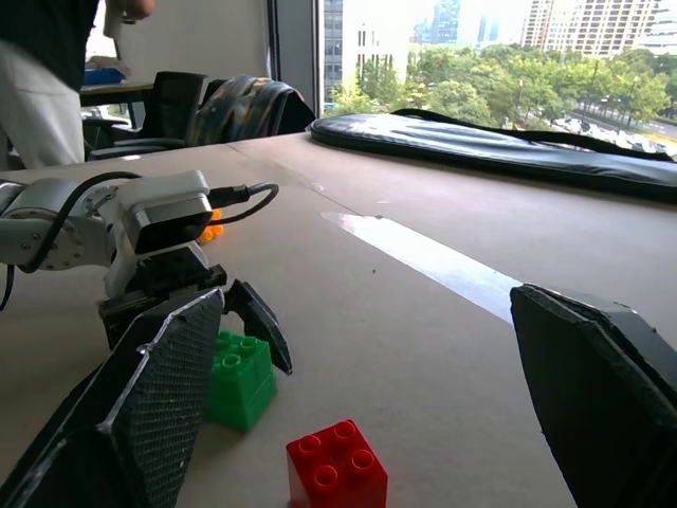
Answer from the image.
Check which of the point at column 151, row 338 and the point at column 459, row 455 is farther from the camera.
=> Farther: the point at column 459, row 455
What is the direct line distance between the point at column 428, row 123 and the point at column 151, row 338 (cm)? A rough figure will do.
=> They're about 84 centimetres apart.
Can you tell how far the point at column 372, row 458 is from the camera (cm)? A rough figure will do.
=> The depth is 16 centimetres.
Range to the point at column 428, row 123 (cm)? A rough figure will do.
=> Its depth is about 84 centimetres.
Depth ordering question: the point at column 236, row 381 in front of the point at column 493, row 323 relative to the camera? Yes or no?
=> yes
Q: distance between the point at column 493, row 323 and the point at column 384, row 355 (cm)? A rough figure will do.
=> Around 9 centimetres, point to point.
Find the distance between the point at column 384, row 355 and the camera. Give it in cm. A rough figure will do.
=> Approximately 27 centimetres.
